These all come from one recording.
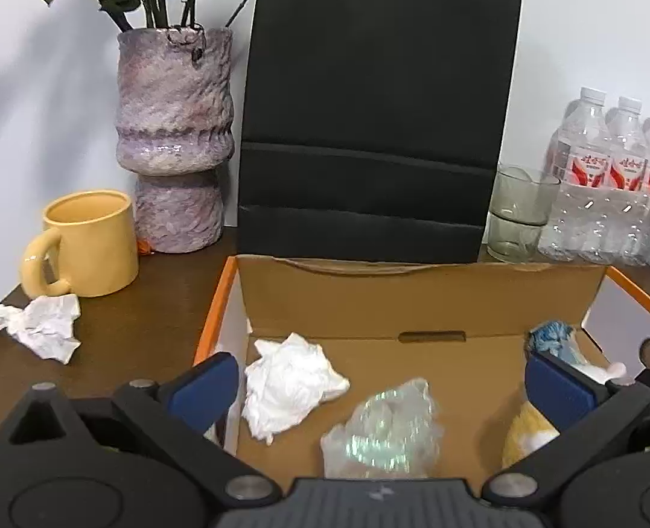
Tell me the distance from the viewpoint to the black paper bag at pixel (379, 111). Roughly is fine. 408 millimetres
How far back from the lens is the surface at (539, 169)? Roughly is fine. 535 millimetres
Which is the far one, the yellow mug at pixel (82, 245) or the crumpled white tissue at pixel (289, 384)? The yellow mug
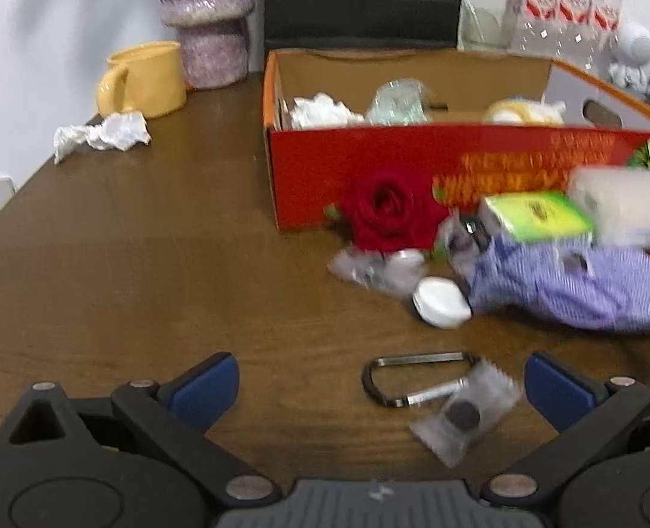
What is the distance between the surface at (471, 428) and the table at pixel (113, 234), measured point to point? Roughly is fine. 264 millimetres
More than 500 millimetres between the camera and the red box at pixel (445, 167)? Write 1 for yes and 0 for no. 0
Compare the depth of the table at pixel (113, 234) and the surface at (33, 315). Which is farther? The table at pixel (113, 234)
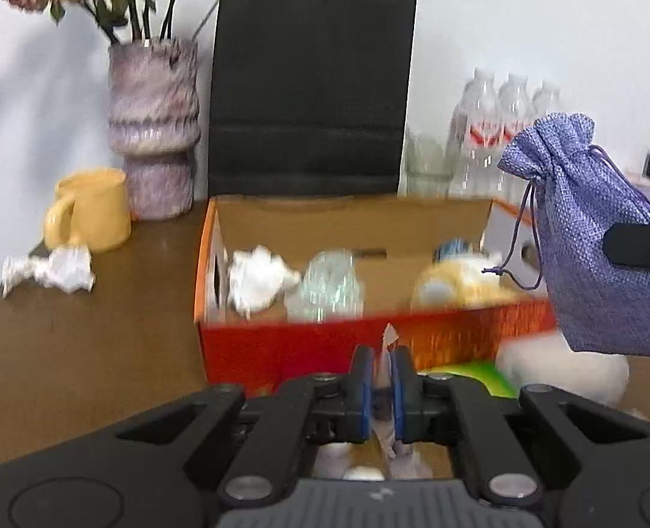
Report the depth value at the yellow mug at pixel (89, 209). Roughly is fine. 471 millimetres
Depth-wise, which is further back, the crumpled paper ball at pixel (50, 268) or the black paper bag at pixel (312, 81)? The black paper bag
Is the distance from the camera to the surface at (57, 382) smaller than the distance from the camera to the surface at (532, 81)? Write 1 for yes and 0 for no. 1
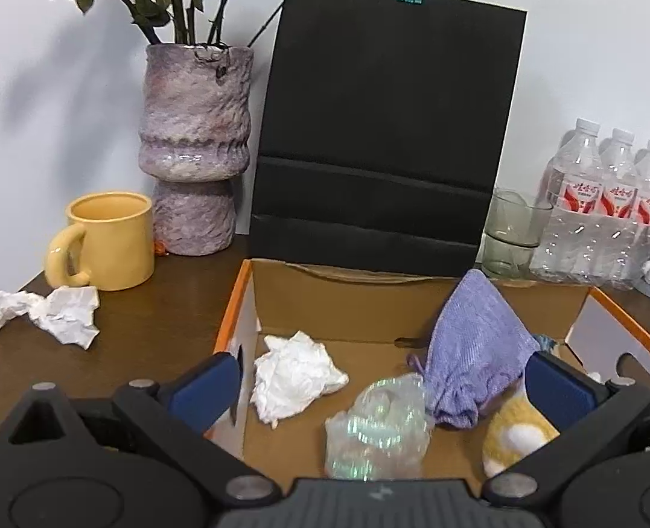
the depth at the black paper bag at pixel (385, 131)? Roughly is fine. 447 millimetres
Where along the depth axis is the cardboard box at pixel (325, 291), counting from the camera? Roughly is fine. 377 millimetres
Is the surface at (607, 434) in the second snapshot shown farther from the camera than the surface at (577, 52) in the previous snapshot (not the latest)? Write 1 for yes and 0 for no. 0
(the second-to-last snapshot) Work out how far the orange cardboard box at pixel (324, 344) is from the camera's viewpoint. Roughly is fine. 274 millimetres
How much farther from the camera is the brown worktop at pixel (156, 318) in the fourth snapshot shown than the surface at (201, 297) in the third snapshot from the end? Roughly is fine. 152 millimetres
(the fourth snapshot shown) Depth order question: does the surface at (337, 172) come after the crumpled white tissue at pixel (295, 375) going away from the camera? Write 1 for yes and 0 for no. 1
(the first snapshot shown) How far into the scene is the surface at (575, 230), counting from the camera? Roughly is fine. 518 millimetres
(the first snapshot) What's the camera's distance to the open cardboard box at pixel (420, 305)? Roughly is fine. 355 millimetres
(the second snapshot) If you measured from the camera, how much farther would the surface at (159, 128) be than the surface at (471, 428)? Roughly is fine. 290 millimetres
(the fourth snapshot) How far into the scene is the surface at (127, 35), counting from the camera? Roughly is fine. 521 millimetres
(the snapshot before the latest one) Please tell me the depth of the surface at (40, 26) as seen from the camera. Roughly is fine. 548 millimetres
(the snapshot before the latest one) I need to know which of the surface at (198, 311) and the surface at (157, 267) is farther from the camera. The surface at (157, 267)
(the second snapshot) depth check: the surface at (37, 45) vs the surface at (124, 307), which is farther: The surface at (37, 45)
